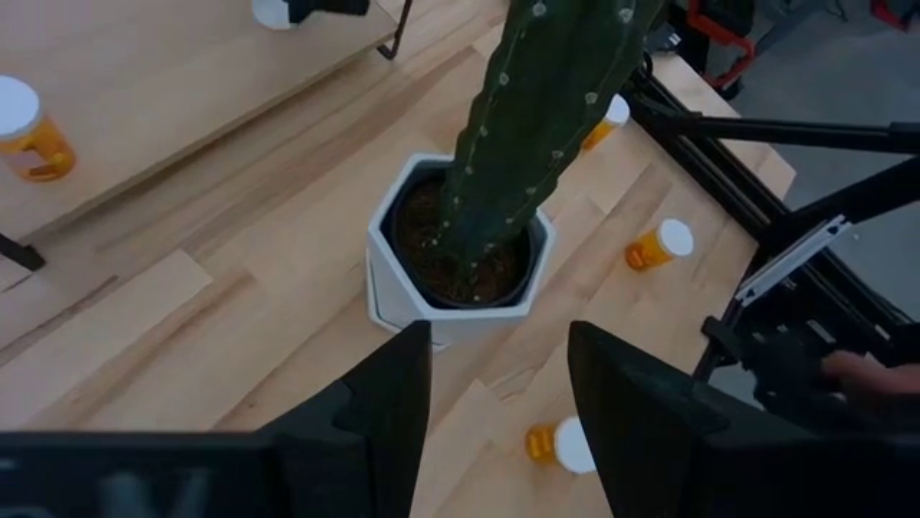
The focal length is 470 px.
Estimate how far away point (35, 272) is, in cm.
36.4
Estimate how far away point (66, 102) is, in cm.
37.0
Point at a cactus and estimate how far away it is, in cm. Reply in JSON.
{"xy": [567, 56], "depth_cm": 18.4}
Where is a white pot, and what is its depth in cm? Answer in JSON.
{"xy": [457, 323], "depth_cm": 33.6}
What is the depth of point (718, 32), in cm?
189.2
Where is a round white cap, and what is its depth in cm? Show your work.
Position in the image: (572, 452)
Edge pixels: (563, 422), (580, 473)
Apparent size = √((580 - 563)² + (473 - 422)²) = 54 px
Physical size ≈ 4.4 cm
Distance = focal length · physical size / apparent size = 470 · 4.4 / 54 = 38.3 cm
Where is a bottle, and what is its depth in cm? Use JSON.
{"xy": [36, 153], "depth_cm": 31.7}
